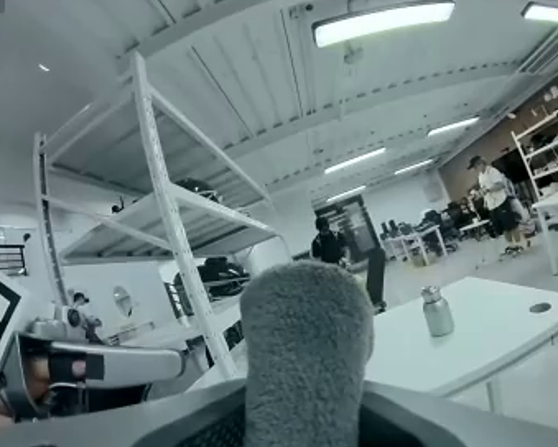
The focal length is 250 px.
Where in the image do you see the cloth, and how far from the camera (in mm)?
(303, 385), 59 mm

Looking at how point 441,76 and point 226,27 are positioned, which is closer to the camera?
point 226,27

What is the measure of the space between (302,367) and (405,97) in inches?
154.01

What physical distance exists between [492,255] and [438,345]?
13.538 ft

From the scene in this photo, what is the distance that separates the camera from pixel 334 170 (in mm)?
4593

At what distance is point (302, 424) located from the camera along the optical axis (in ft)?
0.177

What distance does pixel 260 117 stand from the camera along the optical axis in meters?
3.021

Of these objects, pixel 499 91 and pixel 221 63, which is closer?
pixel 221 63

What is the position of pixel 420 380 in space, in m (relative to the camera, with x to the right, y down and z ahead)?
(0.299, 0.331, 0.414)

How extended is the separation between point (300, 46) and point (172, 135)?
1.675 meters

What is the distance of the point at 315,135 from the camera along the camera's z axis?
3.930 metres

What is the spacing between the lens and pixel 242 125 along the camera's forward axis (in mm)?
3076

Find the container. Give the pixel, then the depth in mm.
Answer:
(437, 313), 559 mm

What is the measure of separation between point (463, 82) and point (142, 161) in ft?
13.653

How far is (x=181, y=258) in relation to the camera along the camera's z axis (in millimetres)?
644

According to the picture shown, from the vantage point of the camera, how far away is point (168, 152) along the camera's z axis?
1261mm

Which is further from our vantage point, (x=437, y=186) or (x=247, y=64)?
(x=437, y=186)

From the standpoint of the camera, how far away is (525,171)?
3.422 meters

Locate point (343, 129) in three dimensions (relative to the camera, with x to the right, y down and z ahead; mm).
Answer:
(1043, -1596, 3971)
